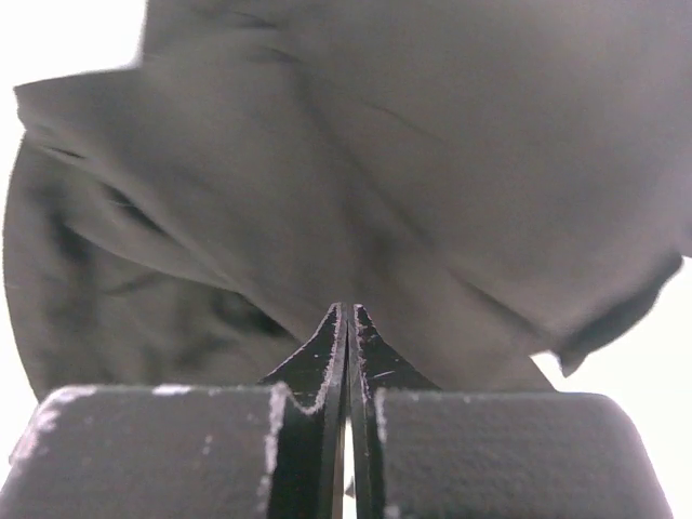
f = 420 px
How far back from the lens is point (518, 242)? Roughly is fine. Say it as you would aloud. Two hundred thirteen millimetres
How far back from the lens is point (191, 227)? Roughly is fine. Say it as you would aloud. One hundred eighty-two millimetres
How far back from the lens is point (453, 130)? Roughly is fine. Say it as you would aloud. One hundred ninety-six millimetres
